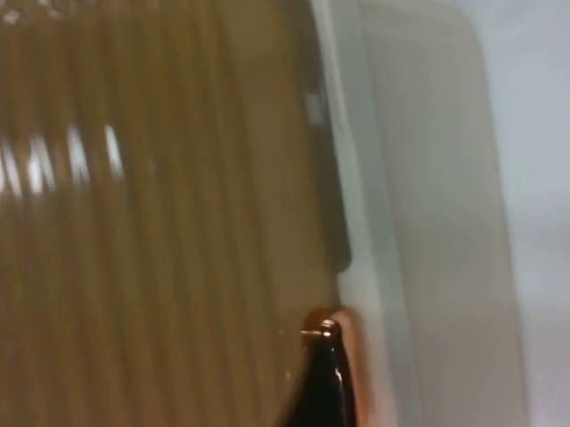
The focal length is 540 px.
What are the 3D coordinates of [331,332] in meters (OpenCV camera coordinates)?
(0.013, 0.032, 0.161)

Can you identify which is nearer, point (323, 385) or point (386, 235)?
point (323, 385)

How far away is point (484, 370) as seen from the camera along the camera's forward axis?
26.3 centimetres

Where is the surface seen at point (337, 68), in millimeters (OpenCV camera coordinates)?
(15, -47, 165)

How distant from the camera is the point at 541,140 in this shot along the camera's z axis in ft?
0.82

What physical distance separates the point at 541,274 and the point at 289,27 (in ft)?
0.56

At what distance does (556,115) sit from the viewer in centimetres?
24.3

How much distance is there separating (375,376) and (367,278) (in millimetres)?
30

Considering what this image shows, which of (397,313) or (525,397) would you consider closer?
(397,313)

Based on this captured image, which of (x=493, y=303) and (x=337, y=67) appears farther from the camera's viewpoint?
(x=493, y=303)

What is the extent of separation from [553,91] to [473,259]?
0.277ft

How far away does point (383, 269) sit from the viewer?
0.17 metres

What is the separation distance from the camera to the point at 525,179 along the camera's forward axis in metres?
0.26

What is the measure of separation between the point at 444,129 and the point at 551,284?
0.290 ft

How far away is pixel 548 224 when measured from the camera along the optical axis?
254 mm

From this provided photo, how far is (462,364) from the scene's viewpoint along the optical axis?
0.26 metres

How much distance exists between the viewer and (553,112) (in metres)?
0.24
